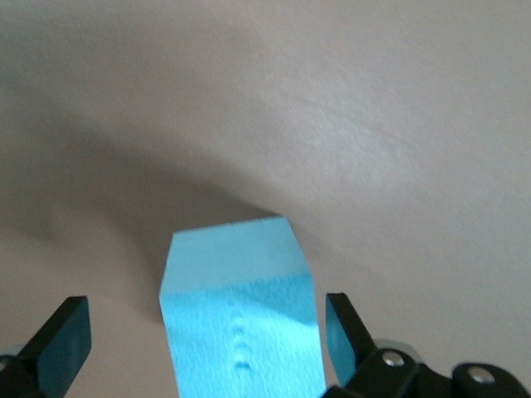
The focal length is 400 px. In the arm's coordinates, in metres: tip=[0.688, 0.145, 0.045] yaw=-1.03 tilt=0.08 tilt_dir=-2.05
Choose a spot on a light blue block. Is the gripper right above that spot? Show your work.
Light blue block: pixel (236, 302)
Where the gripper would land: (208, 299)
Offset right in the image ≈ 0.010 m
Offset up in the image ≈ 0.005 m
Image right, in the arm's axes = (cos(yaw), sin(yaw)) = (cos(-1.03), sin(-1.03)) = (0.515, -0.857)
Image up, in the arm's axes = (-sin(yaw), cos(yaw)) = (0.857, 0.515)
Move = offset right × image right + offset up × image up = 0.010 × (0.515, -0.857) + 0.005 × (0.857, 0.515) = (0.009, -0.006) m
Goal = tip + move = (0.688, 0.145) + (0.009, -0.006) = (0.697, 0.139) m
Distance to move = √(0.009² + (-0.006)²) = 0.011 m
Lined up (within 0.02 m)? 0.011 < 0.02, so yes
